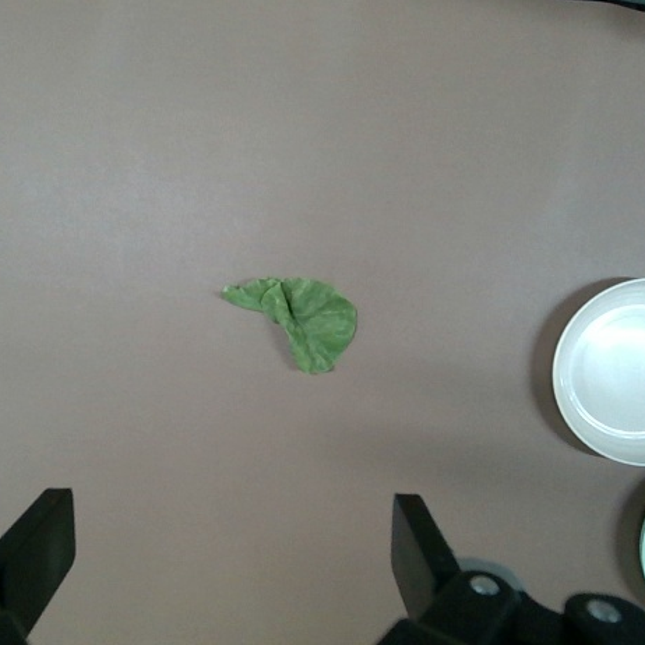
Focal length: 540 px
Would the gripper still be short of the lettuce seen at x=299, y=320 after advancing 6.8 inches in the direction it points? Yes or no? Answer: Yes.
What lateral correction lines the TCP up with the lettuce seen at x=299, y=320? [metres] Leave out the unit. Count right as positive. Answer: 0.044
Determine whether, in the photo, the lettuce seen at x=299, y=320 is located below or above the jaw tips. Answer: Above.
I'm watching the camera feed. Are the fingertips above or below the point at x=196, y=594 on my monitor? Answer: Above.
